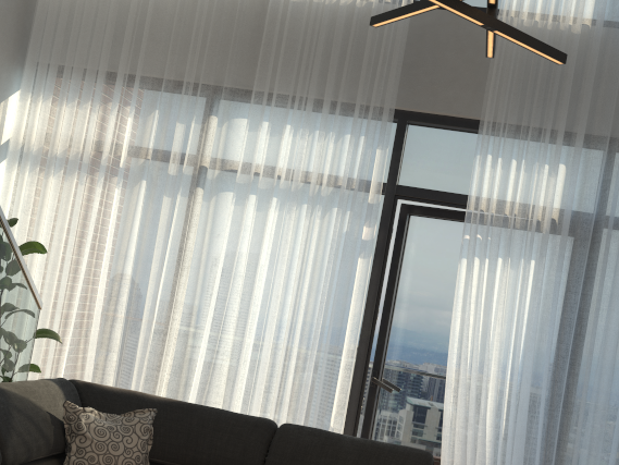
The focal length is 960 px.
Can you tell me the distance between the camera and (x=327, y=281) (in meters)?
5.46

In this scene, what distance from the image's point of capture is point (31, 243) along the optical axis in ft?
18.1

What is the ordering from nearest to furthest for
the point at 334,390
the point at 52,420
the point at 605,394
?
the point at 52,420
the point at 605,394
the point at 334,390

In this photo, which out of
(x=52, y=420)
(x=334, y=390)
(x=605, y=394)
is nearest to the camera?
(x=52, y=420)

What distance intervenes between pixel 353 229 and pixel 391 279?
0.56 meters

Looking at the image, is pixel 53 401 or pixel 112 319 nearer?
pixel 53 401

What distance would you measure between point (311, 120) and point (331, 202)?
49cm

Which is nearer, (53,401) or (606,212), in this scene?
(53,401)

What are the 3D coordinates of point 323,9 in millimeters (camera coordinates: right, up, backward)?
(82, 1318, -5769)

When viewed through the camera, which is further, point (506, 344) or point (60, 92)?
point (60, 92)

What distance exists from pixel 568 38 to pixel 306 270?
197 centimetres

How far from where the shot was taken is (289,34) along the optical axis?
5.65 metres

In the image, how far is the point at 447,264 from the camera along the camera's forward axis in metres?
5.80

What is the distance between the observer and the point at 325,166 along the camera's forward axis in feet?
18.2

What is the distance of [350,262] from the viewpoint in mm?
5469

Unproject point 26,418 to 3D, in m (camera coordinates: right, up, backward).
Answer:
(-1.02, -0.67, -3.44)

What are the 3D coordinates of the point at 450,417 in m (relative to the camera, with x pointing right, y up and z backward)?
(0.76, -0.99, -5.16)

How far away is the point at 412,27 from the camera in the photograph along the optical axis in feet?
18.8

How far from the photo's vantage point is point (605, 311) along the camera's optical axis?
17.3ft

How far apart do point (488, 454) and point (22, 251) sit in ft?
9.34

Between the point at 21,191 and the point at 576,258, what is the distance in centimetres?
327

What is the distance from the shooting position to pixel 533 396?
17.1ft

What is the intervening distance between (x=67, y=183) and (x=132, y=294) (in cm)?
79
